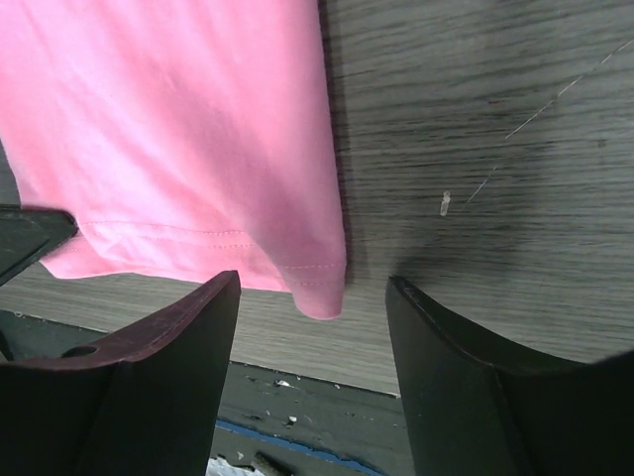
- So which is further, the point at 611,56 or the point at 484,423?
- the point at 611,56
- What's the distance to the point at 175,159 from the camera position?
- 15.5 cm
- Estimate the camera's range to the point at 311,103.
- 12.3 cm
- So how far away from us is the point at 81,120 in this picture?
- 17.1 cm
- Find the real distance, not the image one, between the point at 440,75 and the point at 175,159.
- 10.3 cm
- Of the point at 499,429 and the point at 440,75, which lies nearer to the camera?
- the point at 499,429
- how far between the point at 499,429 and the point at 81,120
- 19.2 cm
